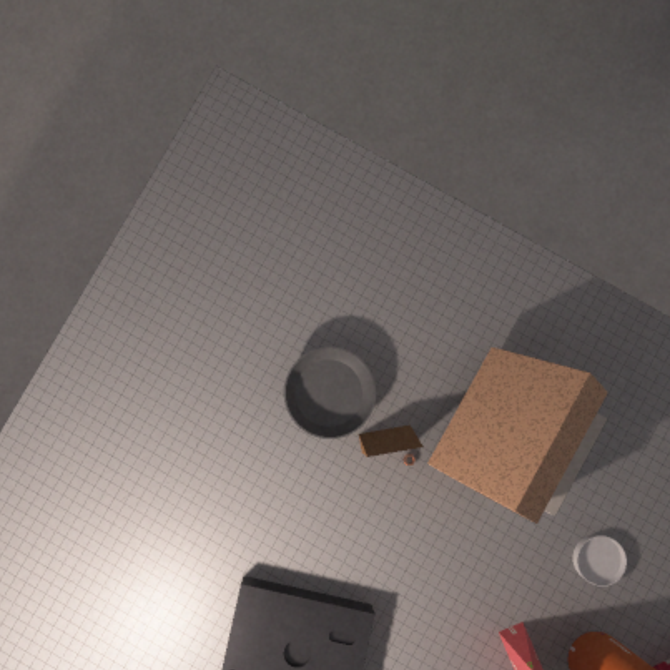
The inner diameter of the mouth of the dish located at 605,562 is 56 millimetres.
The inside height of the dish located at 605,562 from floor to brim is 8 millimetres.
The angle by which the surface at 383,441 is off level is 67 deg.
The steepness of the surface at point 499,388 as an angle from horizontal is 53 deg.
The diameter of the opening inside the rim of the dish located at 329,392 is 102 millimetres.
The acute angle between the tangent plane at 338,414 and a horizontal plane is 1 deg.
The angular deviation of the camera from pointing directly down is 8 deg.
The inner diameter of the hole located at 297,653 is 31 millimetres.
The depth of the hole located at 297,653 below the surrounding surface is 8 millimetres.
